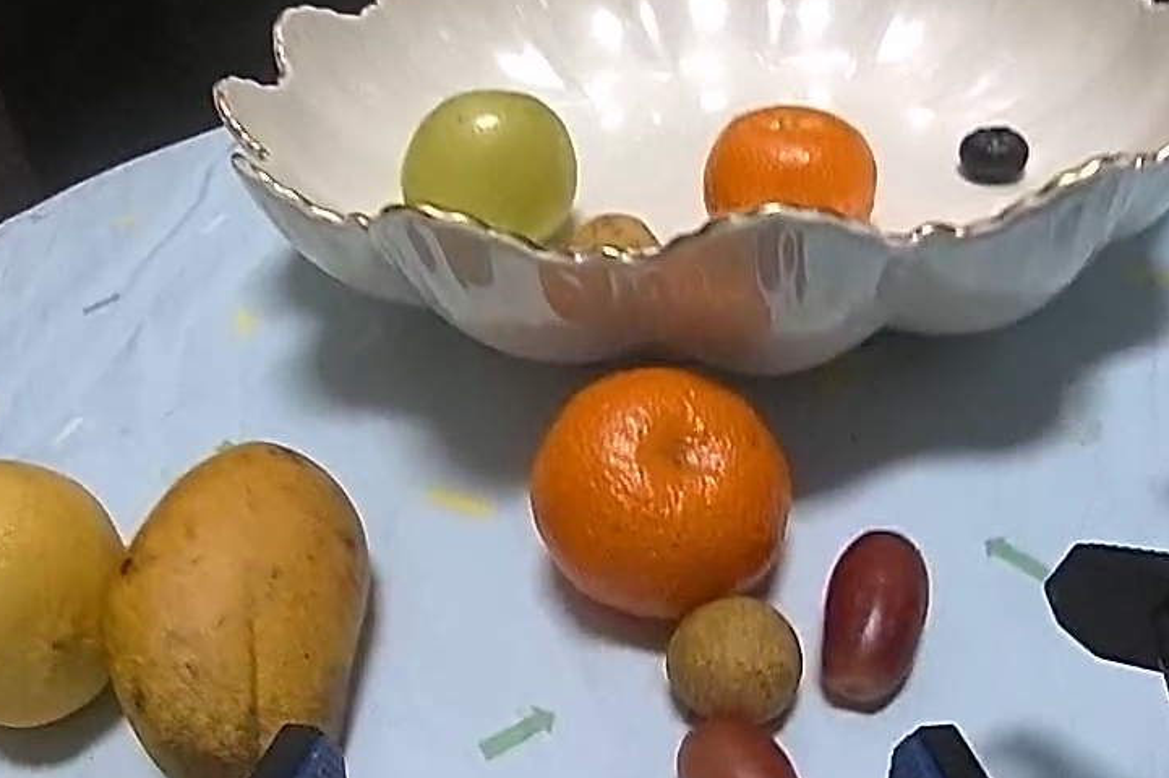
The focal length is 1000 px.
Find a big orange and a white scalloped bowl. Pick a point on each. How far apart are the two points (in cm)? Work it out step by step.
Big orange: at (659, 483), depth ≈ 16.9 cm
White scalloped bowl: at (686, 15), depth ≈ 35.7 cm
Offset in the image plane ≈ 18.3 cm
Depth offset = 35.7 - 16.9 = 18.8 cm
Distance = √(offset in the image plane² + depth offset²) = √(18.3² + 18.8²) = 26.2 cm
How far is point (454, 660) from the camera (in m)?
0.188
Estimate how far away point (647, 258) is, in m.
0.170
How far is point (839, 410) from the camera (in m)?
0.221
